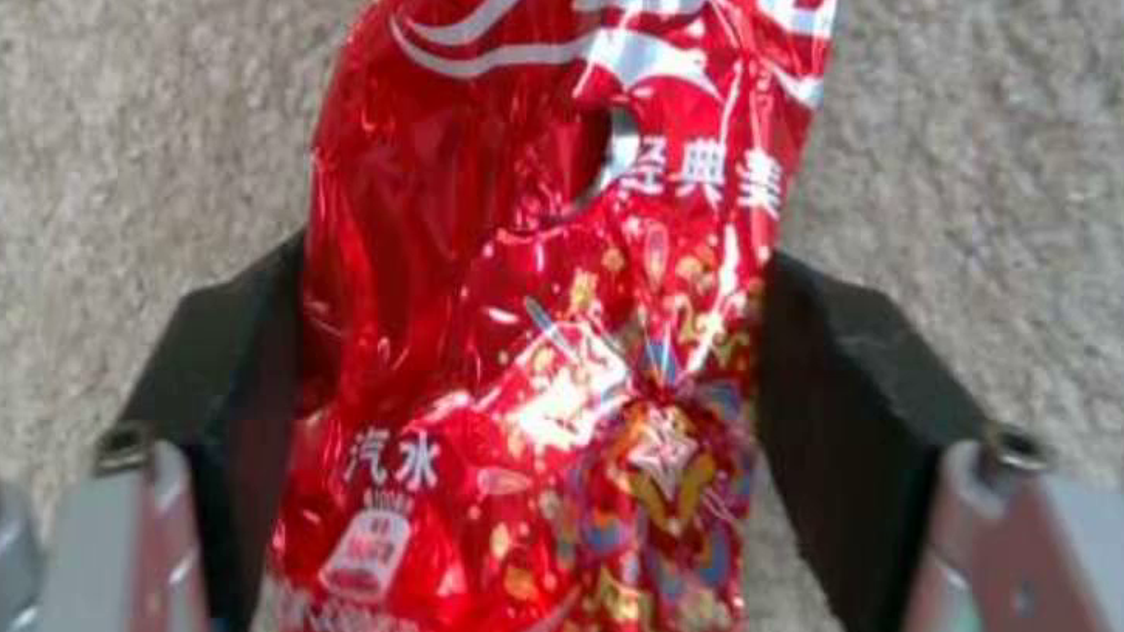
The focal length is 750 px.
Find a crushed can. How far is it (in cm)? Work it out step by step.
Position in the image: (576, 239)
Edge pixels: (309, 191), (767, 263)
Apparent size = √((767 − 309)² + (263 − 191)²) = 464 px
True size ≈ 6.7 cm
Depth = focal length × true size ÷ apparent size = 750 × 6.7 ÷ 464 = 10.8 cm
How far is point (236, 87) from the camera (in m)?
0.130
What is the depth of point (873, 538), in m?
0.088
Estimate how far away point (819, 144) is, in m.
0.129
